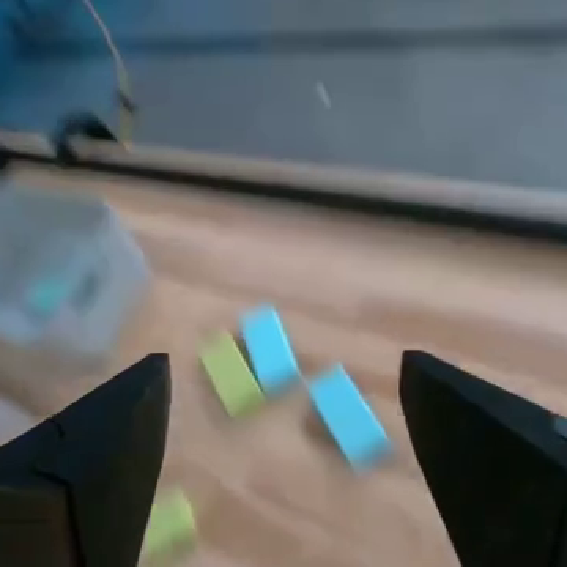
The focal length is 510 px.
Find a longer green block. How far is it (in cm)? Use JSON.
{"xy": [227, 369], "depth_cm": 39.0}
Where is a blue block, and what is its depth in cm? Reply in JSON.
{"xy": [339, 402], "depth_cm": 34.5}
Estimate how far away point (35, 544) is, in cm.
5.0
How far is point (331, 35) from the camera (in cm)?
198.7
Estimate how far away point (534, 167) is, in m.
1.360
